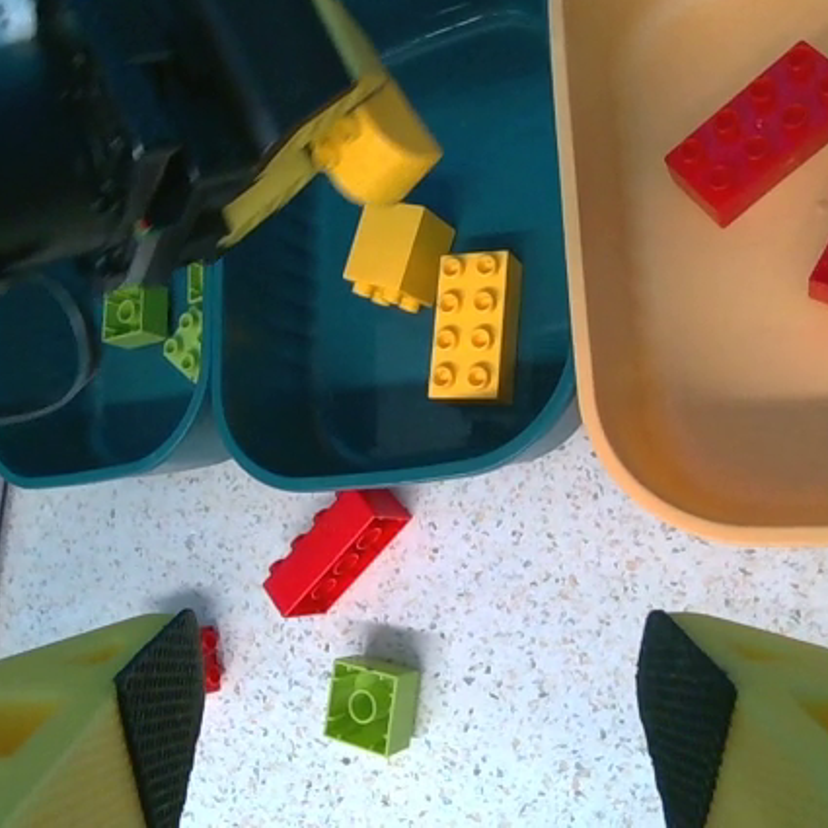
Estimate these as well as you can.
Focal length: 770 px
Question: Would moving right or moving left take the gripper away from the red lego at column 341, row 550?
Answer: right

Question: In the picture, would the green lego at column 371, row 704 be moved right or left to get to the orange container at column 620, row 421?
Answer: right

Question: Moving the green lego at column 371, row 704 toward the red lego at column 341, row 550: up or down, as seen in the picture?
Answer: up

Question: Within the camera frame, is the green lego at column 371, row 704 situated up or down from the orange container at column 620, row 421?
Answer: down

